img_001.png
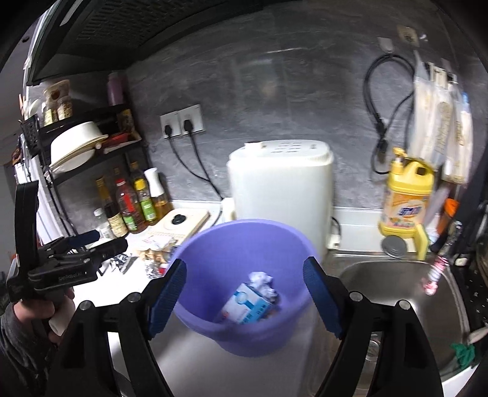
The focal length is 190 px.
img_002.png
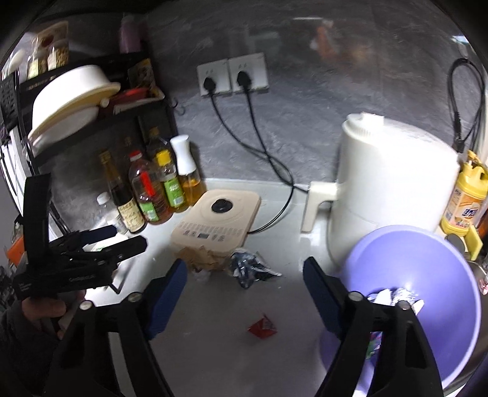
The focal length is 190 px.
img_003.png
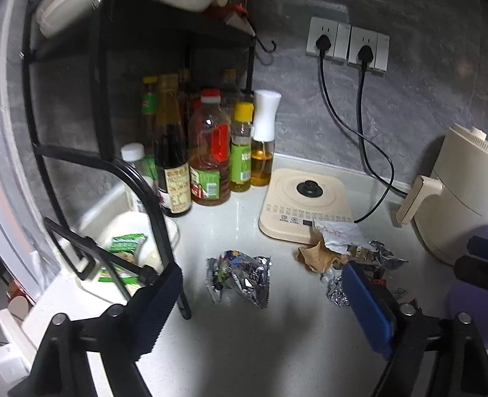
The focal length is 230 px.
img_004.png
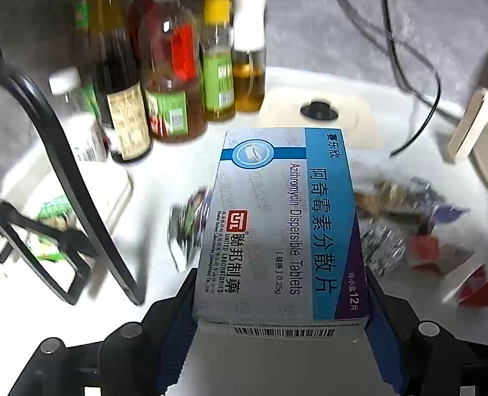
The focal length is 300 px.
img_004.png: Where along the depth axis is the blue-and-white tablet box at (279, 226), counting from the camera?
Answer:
Its depth is about 116 mm.
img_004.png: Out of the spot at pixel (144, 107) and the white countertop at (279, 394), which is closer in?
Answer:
Pretty sure it's the white countertop at (279, 394).
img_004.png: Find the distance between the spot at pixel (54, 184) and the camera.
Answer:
About 310 mm from the camera.
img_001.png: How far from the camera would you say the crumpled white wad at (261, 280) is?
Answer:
Estimated at 313 mm.
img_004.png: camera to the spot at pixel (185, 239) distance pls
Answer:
Depth: 245 mm.
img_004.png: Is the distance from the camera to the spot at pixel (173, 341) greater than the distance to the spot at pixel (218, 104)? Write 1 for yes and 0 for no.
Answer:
0
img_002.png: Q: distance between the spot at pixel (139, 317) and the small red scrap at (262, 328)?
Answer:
roughly 242 mm
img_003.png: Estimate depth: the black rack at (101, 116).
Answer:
I'd say 123 mm.
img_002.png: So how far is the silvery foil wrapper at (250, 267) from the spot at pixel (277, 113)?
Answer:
Just about 335 mm.
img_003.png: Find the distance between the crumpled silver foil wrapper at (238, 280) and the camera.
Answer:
Roughly 260 mm.
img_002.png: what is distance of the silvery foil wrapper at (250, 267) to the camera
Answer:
About 315 mm from the camera.
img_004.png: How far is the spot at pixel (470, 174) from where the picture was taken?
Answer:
Its depth is about 351 mm.
